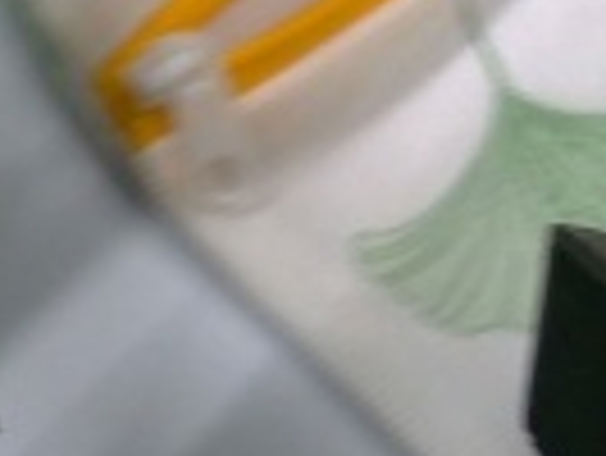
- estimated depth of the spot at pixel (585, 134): 14.8 centimeters.
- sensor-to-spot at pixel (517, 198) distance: 14.4 centimeters.
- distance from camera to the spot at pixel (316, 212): 14.0 centimeters.
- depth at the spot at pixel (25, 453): 12.8 centimeters.
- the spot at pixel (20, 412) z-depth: 12.9 centimeters.
